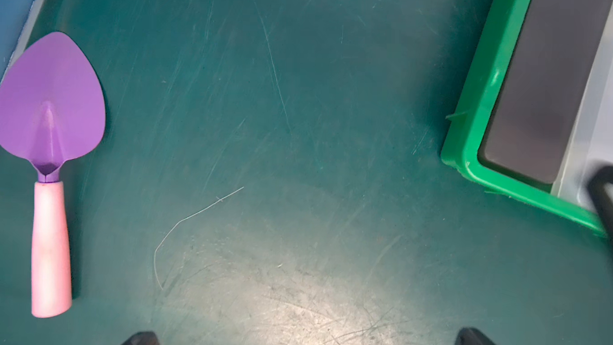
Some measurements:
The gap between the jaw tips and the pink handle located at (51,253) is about 9.3 inches.
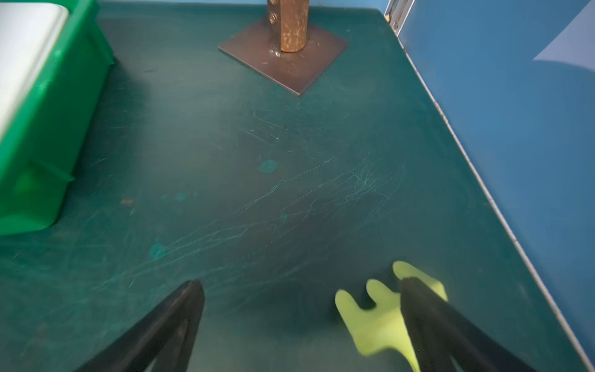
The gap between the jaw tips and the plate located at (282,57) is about 11.7 inches.
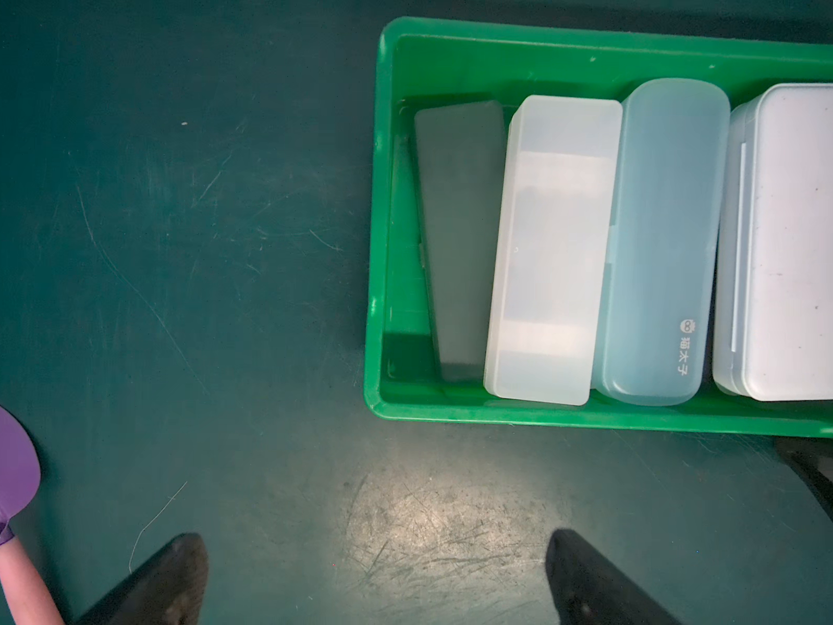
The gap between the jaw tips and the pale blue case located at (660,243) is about 11.0 inches.
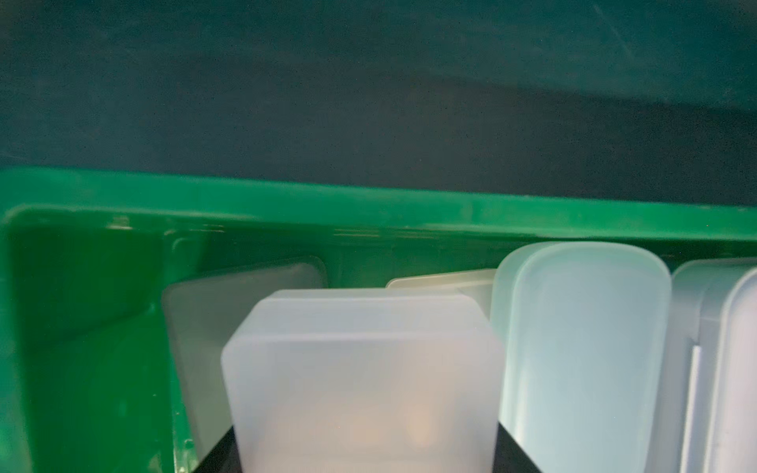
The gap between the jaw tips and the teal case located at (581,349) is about 3.6 inches.
